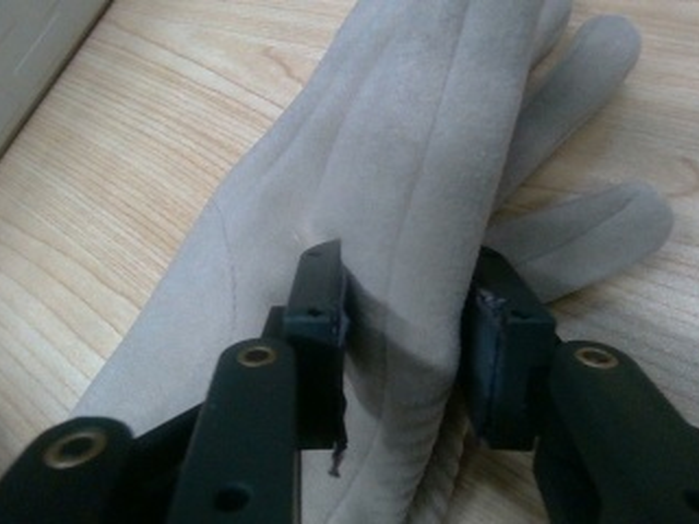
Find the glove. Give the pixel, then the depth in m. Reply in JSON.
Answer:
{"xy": [411, 140], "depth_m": 0.090}

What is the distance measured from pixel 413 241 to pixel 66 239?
14.3cm

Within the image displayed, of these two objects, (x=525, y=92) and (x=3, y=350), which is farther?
(x=3, y=350)

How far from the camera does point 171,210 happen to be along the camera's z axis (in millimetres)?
160

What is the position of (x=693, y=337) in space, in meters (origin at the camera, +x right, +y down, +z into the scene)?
(0.072, 0.016, 0.099)

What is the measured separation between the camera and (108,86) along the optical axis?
19.4 cm

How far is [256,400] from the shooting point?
2.42 inches

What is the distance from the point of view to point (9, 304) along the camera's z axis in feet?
0.56

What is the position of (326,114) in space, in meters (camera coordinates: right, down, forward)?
(-0.007, -0.043, 0.138)

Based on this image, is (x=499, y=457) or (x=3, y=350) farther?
(x=3, y=350)

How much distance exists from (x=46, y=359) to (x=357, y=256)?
0.12m

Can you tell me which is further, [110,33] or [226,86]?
[110,33]

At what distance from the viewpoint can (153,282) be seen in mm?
149

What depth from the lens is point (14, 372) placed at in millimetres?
159

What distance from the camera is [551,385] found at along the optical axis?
0.216 feet

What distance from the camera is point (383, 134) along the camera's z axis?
0.309 ft
